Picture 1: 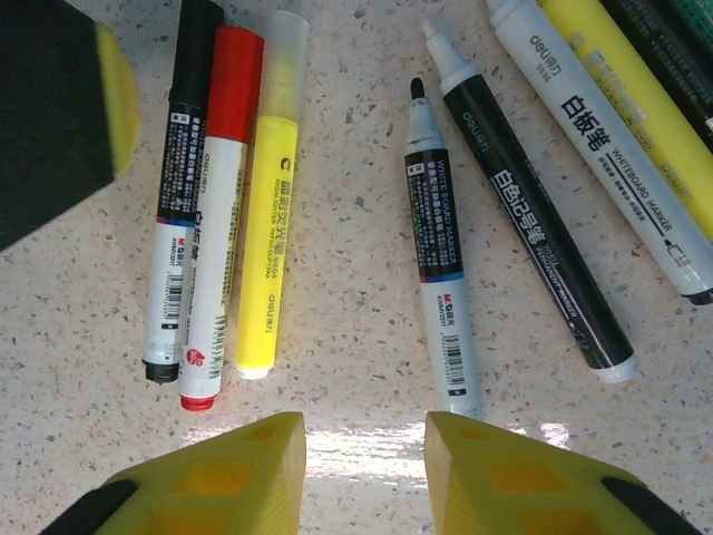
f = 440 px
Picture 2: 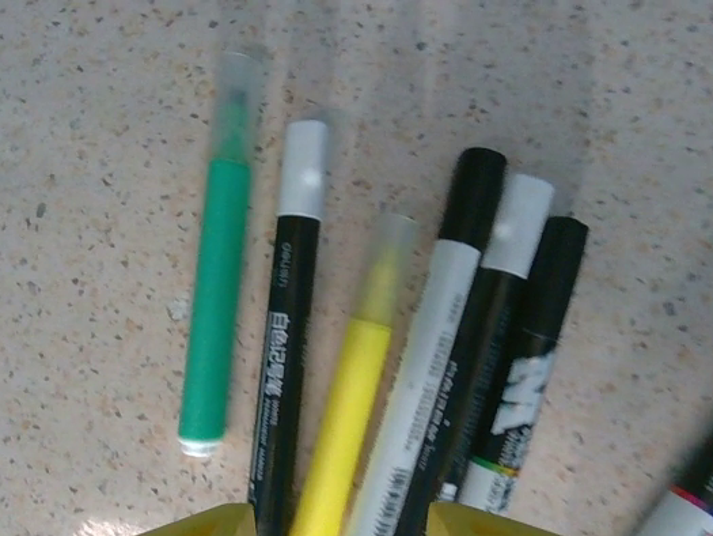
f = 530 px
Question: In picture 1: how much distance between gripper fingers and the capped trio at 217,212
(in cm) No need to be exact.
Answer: 10 centimetres from the fingertips.

